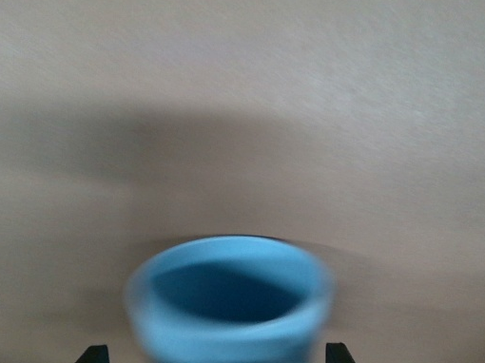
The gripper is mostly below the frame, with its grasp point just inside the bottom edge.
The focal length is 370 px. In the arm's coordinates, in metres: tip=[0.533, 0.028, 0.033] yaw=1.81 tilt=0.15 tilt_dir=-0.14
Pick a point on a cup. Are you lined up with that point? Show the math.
Cup: at (226, 312)
Where the gripper would land: (218, 352)
Gap right in the image: about 0.002 m
Gap up in the image: about 0.010 m
Image right, in the arm's axes = (cos(yaw), sin(yaw)) = (cos(1.81), sin(1.81)) = (-0.237, 0.972)
Image up, in the arm's axes = (-sin(yaw), cos(yaw)) = (-0.972, -0.237)
Move = gap right * image right + gap up * image up = 0.002 * (-0.237, 0.972) + 0.010 * (-0.972, -0.237) = (-0.010, 0.000) m
Goal = tip + move = (0.533, 0.028) + (-0.010, 0.000) = (0.523, 0.028) m
Length of the move = sqrt((-0.010)^2 + 0.000^2) = 0.010 m
Lined up (within 0.02 m)? 0.010 < 0.02, so yes
